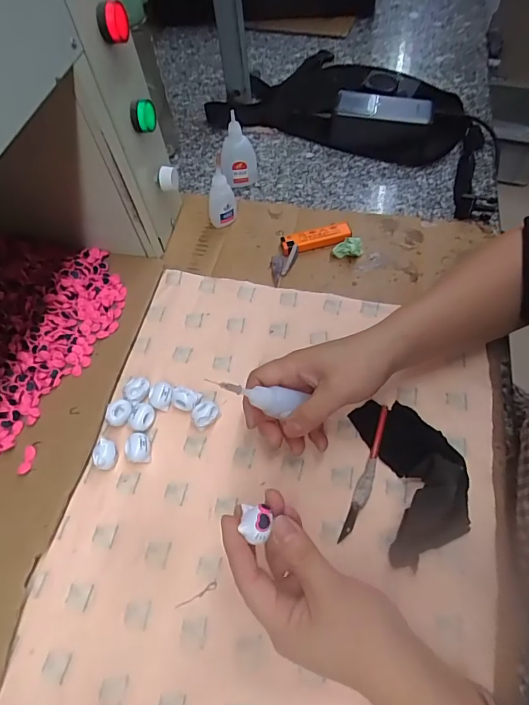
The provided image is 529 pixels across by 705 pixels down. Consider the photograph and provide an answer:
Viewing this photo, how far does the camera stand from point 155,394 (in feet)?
1.32

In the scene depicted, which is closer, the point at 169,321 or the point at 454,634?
the point at 454,634

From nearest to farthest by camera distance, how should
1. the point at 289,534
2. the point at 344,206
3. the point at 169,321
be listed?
1. the point at 289,534
2. the point at 169,321
3. the point at 344,206

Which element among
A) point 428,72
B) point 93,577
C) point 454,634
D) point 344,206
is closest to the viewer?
point 454,634

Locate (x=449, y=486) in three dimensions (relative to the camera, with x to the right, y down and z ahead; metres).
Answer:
(0.150, 0.109, 0.354)

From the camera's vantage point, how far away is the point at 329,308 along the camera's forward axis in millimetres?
455

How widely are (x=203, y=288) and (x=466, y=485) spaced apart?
1.035 ft

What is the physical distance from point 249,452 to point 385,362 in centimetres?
14.2

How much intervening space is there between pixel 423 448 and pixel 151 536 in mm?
237

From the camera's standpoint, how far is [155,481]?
375 mm

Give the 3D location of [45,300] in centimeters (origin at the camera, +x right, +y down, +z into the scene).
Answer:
(-22.6, -5.4, 45.1)

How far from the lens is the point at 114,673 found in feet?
1.00

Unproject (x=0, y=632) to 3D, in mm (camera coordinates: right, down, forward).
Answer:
(-192, 204, 318)

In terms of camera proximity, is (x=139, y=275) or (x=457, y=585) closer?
(x=457, y=585)

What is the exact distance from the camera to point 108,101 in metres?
0.37

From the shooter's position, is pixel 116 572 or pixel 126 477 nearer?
pixel 116 572

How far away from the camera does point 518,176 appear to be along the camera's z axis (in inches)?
55.35

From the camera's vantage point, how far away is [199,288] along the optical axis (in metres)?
0.47

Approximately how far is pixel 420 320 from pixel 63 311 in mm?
348

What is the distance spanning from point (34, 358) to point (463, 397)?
40.0cm

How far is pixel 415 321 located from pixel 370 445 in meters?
0.11

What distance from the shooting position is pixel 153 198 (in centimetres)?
48.0

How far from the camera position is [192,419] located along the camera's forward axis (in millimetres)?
390
